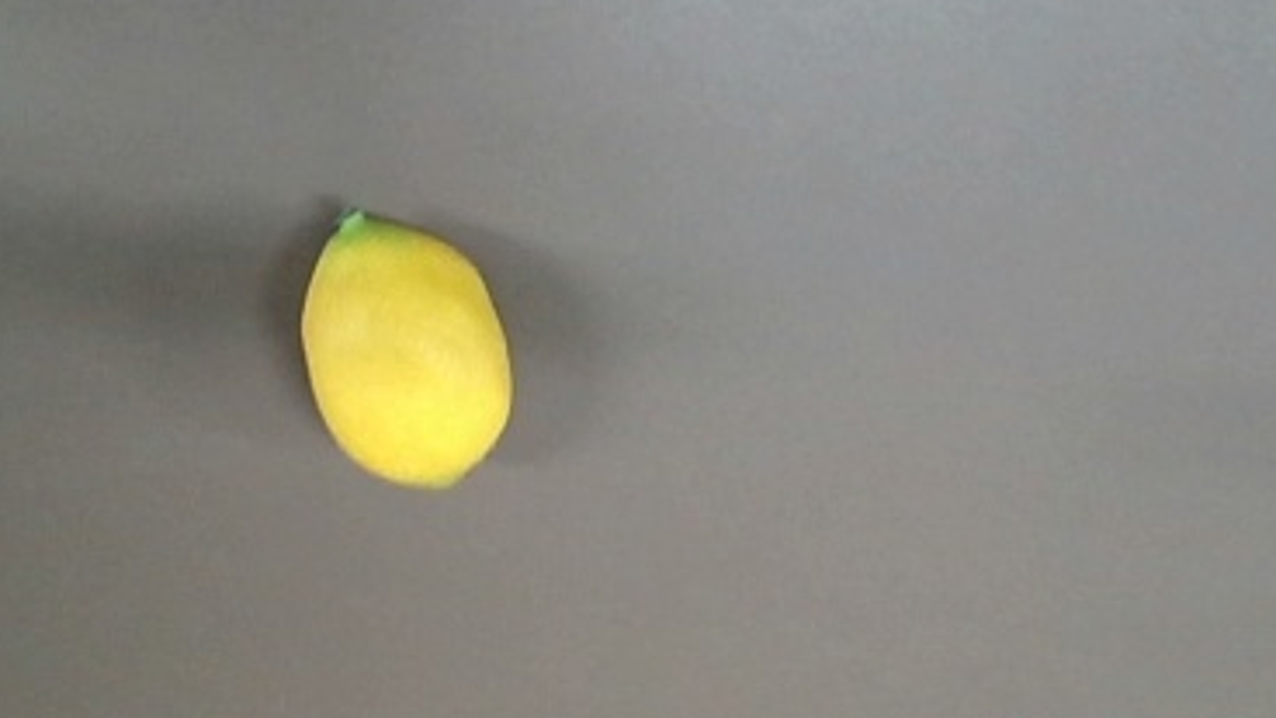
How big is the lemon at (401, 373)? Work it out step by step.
True size ≈ 7.4 cm
Edges: (369, 469), (446, 239)
Size in the image = √((446 - 369)² + (469 - 239)²) = 243 px
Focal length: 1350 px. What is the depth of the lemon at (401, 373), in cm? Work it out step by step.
Distance from the camera = focal length × true size / size in the image = 1350 × 7.4 / 243 = 41.1 cm
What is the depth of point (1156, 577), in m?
0.502
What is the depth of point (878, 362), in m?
0.468
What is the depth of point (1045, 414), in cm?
48.0
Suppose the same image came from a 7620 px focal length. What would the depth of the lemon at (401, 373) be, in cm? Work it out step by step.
Distance from the camera = focal length × true size / size in the image = 7620 × 7.4 / 243 = 232.0 cm
